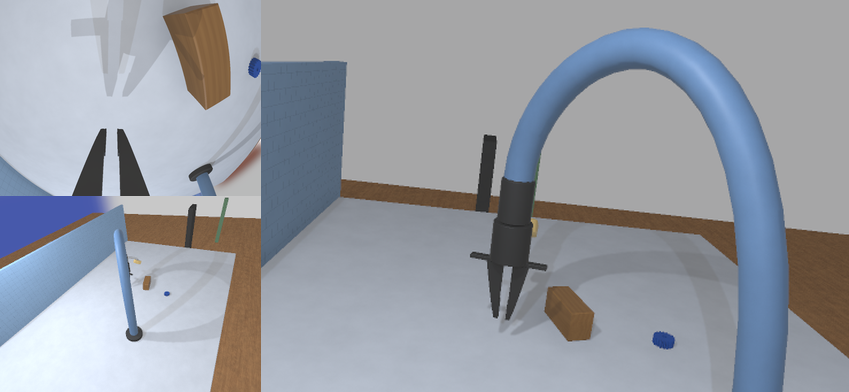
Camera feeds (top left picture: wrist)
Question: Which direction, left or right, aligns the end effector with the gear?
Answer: right

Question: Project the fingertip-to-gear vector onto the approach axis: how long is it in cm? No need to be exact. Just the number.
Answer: 3

